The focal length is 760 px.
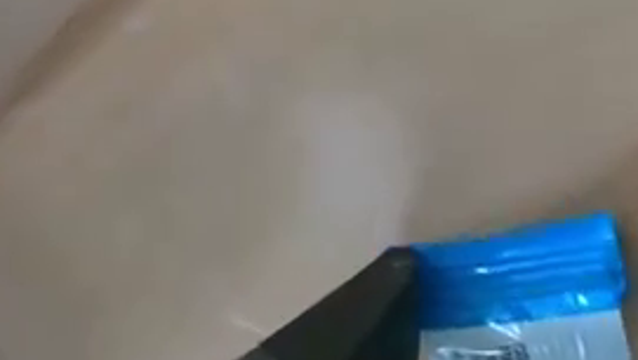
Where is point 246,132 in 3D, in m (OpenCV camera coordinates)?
(-0.009, -0.006, 0.107)

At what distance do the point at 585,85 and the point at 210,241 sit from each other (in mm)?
59

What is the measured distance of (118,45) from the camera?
0.106m

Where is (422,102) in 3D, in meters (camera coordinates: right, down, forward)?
(0.013, -0.010, 0.097)

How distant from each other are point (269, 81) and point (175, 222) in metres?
0.029

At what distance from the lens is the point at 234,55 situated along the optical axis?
0.102 m

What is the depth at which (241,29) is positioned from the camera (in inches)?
3.93

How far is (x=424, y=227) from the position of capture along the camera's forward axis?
106 millimetres

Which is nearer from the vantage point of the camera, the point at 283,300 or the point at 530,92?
the point at 530,92

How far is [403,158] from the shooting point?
10.2cm

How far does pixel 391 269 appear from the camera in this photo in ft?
0.321

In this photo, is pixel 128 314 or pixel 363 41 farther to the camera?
pixel 128 314

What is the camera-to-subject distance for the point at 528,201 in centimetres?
9.9

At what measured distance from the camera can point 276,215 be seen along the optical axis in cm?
11.2

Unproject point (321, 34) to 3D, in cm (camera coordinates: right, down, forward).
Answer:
(0.1, -1.8, 9.7)

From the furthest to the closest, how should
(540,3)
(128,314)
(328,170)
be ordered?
(128,314), (328,170), (540,3)

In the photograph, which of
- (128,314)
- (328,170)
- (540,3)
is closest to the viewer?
(540,3)

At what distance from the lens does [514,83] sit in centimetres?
9.2

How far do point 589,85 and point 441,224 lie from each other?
0.029 metres

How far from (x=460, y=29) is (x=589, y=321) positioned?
0.041 meters

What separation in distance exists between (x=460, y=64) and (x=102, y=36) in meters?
0.047

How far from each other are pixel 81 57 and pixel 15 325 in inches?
2.10
